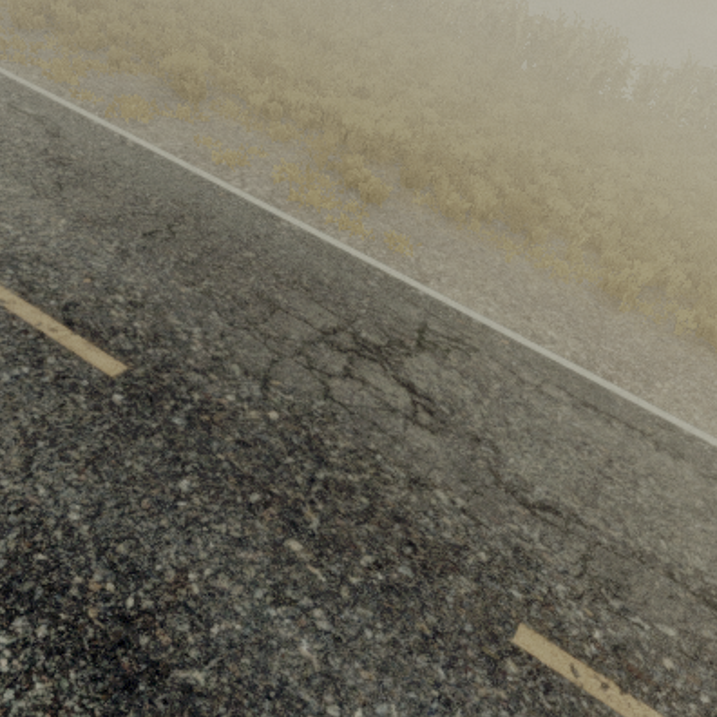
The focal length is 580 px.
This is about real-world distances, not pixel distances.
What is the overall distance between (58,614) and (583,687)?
11.9 feet

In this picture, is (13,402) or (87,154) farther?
(87,154)

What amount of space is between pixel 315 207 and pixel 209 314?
3341 millimetres

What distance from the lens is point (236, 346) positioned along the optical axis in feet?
19.9

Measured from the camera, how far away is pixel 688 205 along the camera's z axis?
38.6 ft

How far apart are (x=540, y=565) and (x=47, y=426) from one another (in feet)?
13.8

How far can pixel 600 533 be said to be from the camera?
500cm

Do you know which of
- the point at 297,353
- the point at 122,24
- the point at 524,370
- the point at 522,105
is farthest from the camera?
the point at 522,105

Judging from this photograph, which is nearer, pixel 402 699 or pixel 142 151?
pixel 402 699

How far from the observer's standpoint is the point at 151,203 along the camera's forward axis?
7930 millimetres

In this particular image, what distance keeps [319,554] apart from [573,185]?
9288 mm

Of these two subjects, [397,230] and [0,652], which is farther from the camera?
[397,230]

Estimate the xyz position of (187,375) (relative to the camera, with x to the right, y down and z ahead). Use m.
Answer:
(-1.58, 0.17, 5.66)

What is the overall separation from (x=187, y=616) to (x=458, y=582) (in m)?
1.99

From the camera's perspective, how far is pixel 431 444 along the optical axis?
549 cm

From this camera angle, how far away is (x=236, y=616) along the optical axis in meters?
4.05

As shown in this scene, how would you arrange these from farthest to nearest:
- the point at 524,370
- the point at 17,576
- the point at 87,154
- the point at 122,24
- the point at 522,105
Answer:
the point at 522,105 > the point at 122,24 > the point at 87,154 > the point at 524,370 > the point at 17,576

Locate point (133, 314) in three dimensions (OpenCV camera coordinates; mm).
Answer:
(-2260, -438, 6196)

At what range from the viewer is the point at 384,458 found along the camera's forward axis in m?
5.27

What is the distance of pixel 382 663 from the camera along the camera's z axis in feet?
12.9

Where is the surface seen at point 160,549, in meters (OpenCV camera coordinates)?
(-1.42, 1.40, 4.34)

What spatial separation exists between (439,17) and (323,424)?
17.1 metres

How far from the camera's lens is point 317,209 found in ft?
29.5
